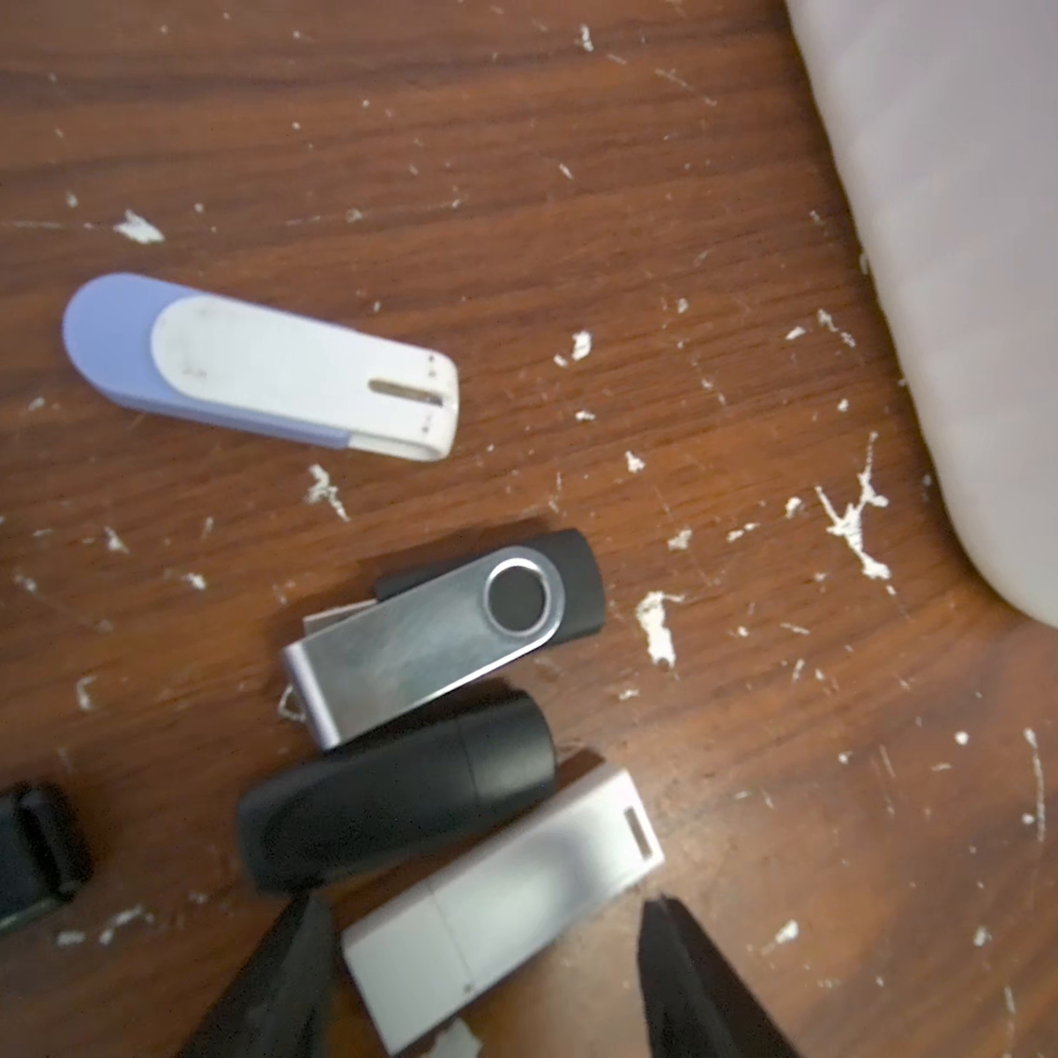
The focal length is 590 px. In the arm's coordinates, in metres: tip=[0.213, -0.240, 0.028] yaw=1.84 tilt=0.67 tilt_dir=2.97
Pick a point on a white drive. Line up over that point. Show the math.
White drive: pixel (503, 896)
Going straight down, the gripper lands at: (482, 891)
Gap right in the image ≈ 0.004 m
Gap up in the image ≈ -0.001 m
Image right, in the arm's axes = (cos(yaw), sin(yaw)) = (cos(1.84), sin(1.84)) = (-0.266, 0.964)
Image up, in the arm's axes = (-sin(yaw), cos(yaw)) = (-0.964, -0.266)
Move = gap right × image right + gap up × image up = 0.004 × (-0.266, 0.964) + (-0.001) × (-0.964, -0.266) = (0.000, 0.004) m
Target = tip + move = (0.213, -0.240) + (0.000, 0.004) = (0.213, -0.236) m
Length of the move = √(0.000² + 0.004²) = 0.004 m
Lined up before the move (within 0.02 m)? 0.004 < 0.02, so yes
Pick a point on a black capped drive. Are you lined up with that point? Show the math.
Black capped drive: pixel (393, 807)
Going straight down, the gripper lands at: (482, 891)
Gap right in the image ≈ -0.016 m
Gap up in the image ≈ 0.015 m
Image right, in the arm's axes = (cos(yaw), sin(yaw)) = (cos(1.84), sin(1.84)) = (-0.266, 0.964)
Image up, in the arm's axes = (-sin(yaw), cos(yaw)) = (-0.964, -0.266)
Move = gap right × image right + gap up × image up = -0.016 × (-0.266, 0.964) + 0.015 × (-0.964, -0.266) = (-0.010, -0.019) m
Target = tip + move = (0.213, -0.240) + (-0.010, -0.019) = (0.203, -0.259) m
Length of the move = √((-0.010)² + (-0.019)²) = 0.021 m
Lined up (within 0.02 m)? 0.021 ≥ 0.02, so no
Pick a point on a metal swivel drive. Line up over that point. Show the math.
Metal swivel drive: pixel (442, 630)
Going straight down, the gripper lands at: (482, 891)
Gap right in the image ≈ -0.008 m
Gap up in the image ≈ 0.041 m
Image right, in the arm's axes = (cos(yaw), sin(yaw)) = (cos(1.84), sin(1.84)) = (-0.266, 0.964)
Image up, in the arm's axes = (-sin(yaw), cos(yaw)) = (-0.964, -0.266)
Move = gap right × image right + gap up × image up = -0.008 × (-0.266, 0.964) + 0.041 × (-0.964, -0.266) = (-0.037, -0.019) m
Target = tip + move = (0.213, -0.240) + (-0.037, -0.019) = (0.176, -0.259) m
Length of the move = √((-0.037)² + (-0.019)²) = 0.042 m
Lined up before the move (within 0.02 m)? 0.042 ≥ 0.02, so no
